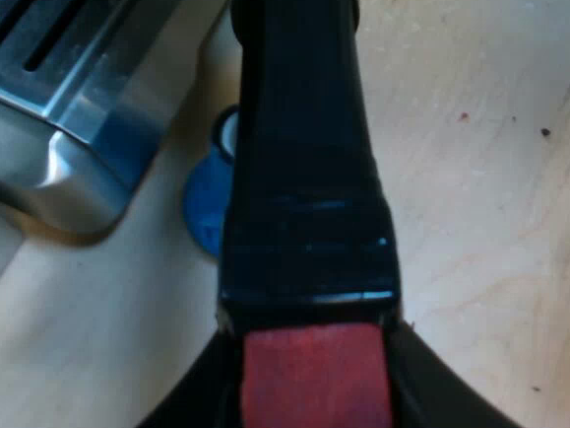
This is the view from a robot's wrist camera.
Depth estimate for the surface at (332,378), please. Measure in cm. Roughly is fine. The surface at (332,378) has a depth from the camera of 8 centimetres.
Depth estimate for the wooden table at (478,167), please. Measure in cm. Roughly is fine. The wooden table at (478,167) has a depth from the camera of 27 centimetres.
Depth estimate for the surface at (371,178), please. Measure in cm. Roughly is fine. The surface at (371,178) has a depth from the camera of 9 centimetres.
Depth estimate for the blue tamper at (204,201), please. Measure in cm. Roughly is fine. The blue tamper at (204,201) has a depth from the camera of 24 centimetres.
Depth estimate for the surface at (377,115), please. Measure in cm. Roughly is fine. The surface at (377,115) has a depth from the camera of 27 centimetres.
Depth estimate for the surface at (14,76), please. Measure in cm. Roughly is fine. The surface at (14,76) has a depth from the camera of 20 centimetres.
